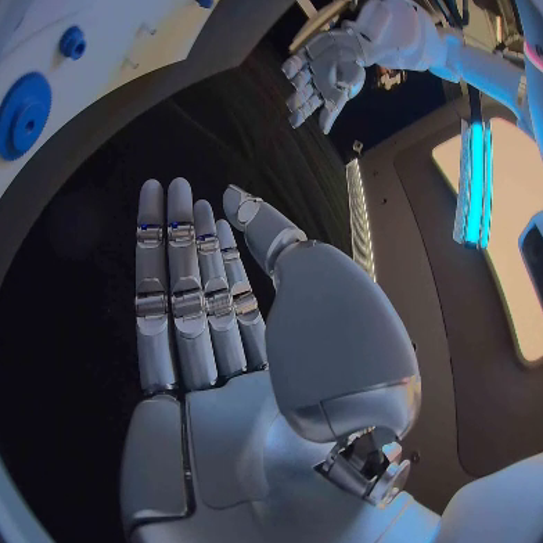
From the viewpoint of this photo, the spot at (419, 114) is 1.84 metres away.
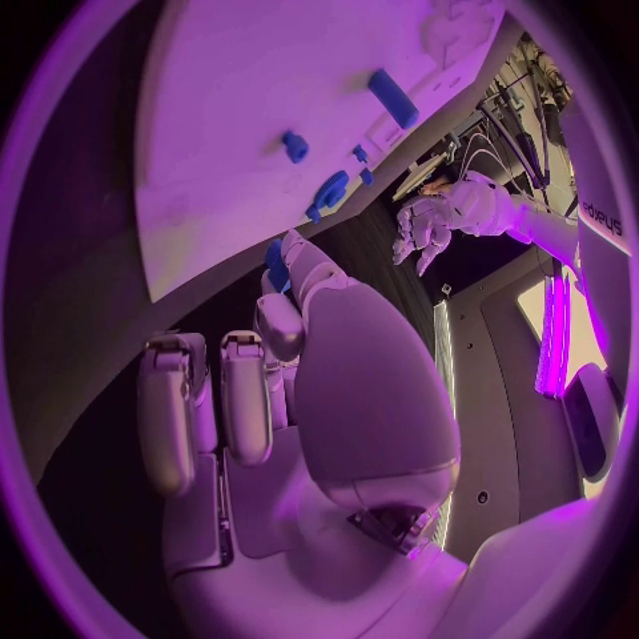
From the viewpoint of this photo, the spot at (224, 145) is 0.07 metres away.
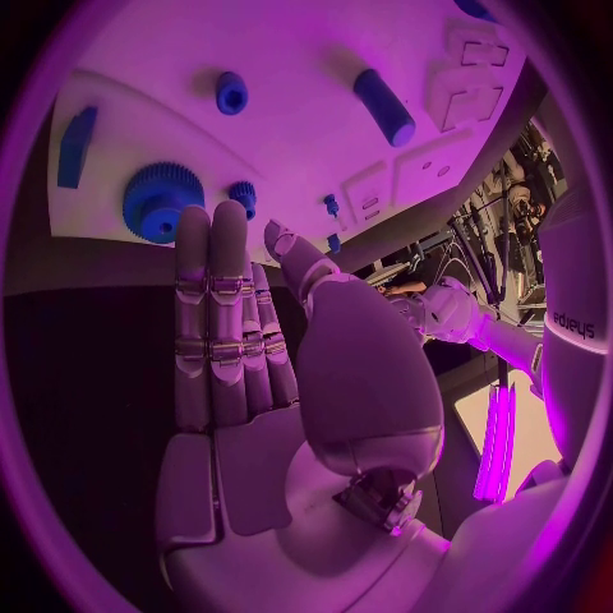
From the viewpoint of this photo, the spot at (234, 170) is 0.11 metres away.
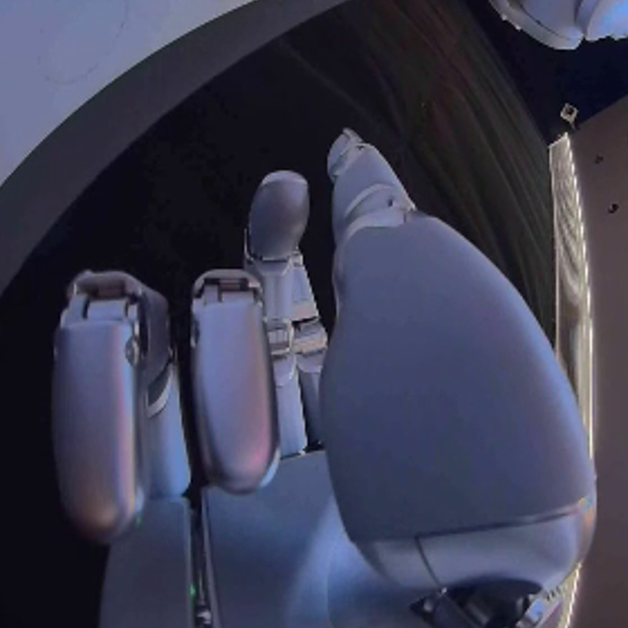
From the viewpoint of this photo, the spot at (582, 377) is 1.07 metres away.
